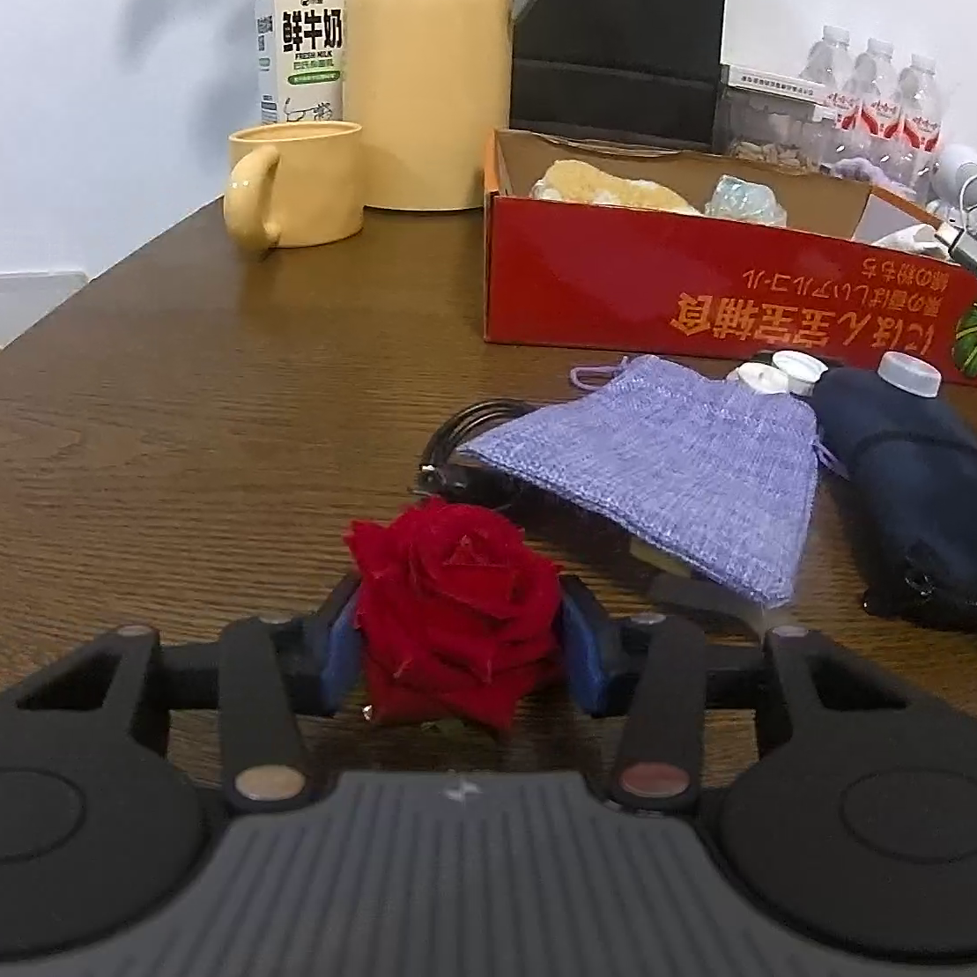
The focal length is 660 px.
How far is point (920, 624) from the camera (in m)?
0.161
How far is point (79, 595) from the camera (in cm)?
16.6
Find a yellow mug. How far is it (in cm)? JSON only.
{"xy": [302, 185], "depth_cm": 40.3}
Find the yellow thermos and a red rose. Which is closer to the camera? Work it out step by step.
Yellow thermos: pixel (434, 62), depth ≈ 43.8 cm
Red rose: pixel (452, 590), depth ≈ 12.7 cm
Compare the depths: 12.7 < 43.8
Closer to the camera: red rose
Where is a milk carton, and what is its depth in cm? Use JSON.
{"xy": [298, 44], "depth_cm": 51.1}
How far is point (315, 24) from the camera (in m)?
0.507
